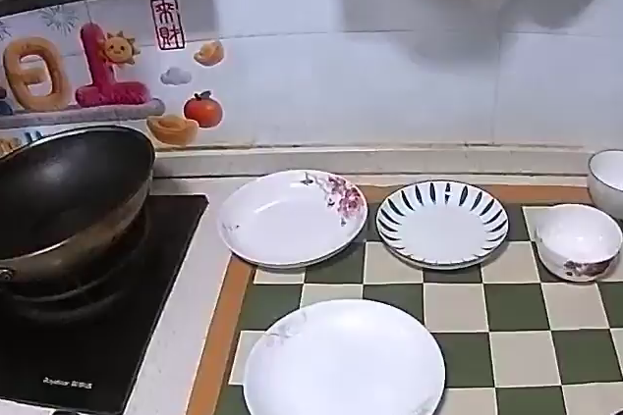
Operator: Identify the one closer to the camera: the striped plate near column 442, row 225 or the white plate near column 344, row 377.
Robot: The white plate.
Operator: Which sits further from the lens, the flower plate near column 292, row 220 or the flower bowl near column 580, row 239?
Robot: The flower plate.
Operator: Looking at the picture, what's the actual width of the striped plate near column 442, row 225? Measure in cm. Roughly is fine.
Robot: About 18 cm.
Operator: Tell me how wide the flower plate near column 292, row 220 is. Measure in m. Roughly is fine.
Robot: About 0.20 m.
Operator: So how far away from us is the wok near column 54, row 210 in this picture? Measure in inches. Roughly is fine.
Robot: About 31 in.
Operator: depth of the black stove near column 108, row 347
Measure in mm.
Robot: About 688 mm.
